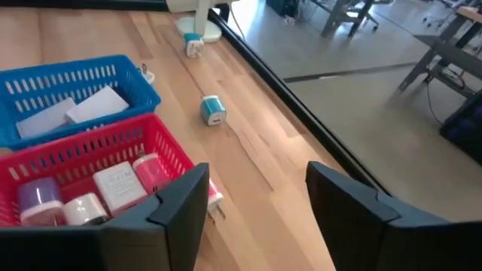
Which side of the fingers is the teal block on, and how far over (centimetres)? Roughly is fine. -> Left by 5 cm
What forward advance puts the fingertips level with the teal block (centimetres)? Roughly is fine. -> 24 cm
